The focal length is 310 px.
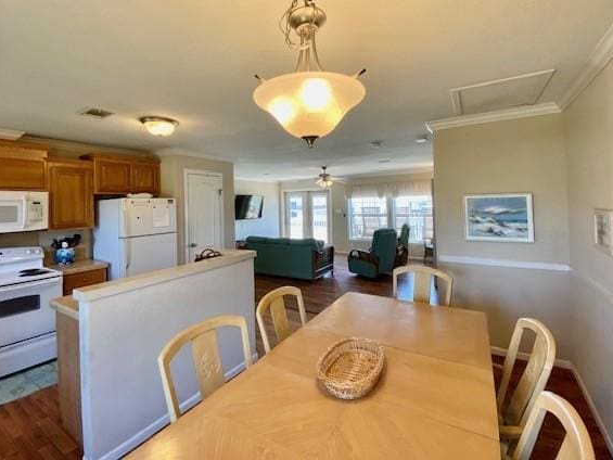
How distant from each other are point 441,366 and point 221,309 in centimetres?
182

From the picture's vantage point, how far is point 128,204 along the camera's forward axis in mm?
3700

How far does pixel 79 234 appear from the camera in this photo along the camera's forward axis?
402 centimetres

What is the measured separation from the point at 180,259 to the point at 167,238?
1.55 feet

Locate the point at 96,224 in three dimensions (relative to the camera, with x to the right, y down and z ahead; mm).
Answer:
(-2724, -78, 4026)

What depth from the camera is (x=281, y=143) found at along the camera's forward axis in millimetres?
4214

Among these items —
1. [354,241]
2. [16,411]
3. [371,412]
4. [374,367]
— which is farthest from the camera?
[354,241]

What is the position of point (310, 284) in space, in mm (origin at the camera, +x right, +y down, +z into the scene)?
(87, 1060, 5976)

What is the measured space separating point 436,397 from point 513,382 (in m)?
2.00

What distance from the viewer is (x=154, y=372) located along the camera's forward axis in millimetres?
2092

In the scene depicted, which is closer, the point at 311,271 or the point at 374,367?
the point at 374,367

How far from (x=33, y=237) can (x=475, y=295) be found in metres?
4.95

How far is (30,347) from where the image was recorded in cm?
298

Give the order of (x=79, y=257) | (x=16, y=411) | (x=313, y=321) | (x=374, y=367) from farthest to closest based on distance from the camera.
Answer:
(x=79, y=257)
(x=16, y=411)
(x=313, y=321)
(x=374, y=367)

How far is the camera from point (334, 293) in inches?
211

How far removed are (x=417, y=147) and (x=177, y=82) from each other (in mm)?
3603

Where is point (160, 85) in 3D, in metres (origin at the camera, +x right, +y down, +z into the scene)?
(-1.04, -1.03, 2.20)

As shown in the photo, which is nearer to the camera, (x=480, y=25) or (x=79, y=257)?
(x=480, y=25)

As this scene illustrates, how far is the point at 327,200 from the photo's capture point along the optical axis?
9596 mm

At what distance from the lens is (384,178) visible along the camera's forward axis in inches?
331

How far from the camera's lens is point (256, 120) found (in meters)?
3.08

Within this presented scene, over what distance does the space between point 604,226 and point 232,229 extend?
4.66 m
